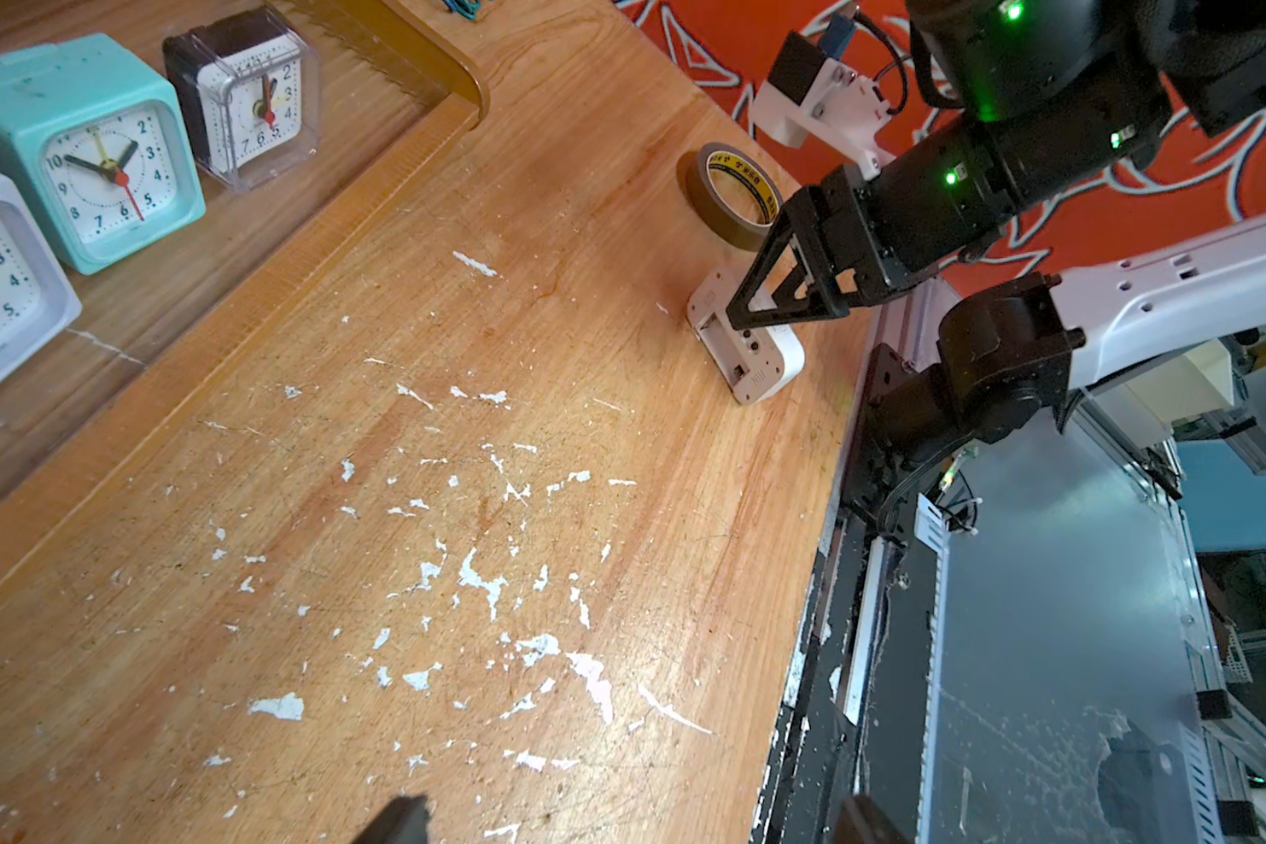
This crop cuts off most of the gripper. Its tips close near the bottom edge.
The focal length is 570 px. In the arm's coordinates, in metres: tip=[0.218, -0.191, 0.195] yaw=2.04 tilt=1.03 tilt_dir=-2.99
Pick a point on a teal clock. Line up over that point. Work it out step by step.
Teal clock: pixel (65, 115)
Going straight down, the gripper lands at: (424, 820)
Offset right in the picture ≈ -0.166 m
Offset up in the picture ≈ 0.201 m
Picture right, in the arm's axes = (cos(yaw), sin(yaw)) = (cos(2.04), sin(2.04)) = (-0.452, 0.892)
Picture up, in the arm's axes = (-sin(yaw), cos(yaw)) = (-0.892, -0.452)
Move = offset right × picture right + offset up × picture up = -0.166 × (-0.452, 0.892) + 0.201 × (-0.892, -0.452) = (-0.104, -0.239) m
Goal = tip + move = (0.218, -0.191) + (-0.104, -0.239) = (0.114, -0.430) m
Distance to move = √((-0.104)² + (-0.239)²) = 0.261 m
Already lined up (within 0.02 m)? 0.261 ≥ 0.02, so no
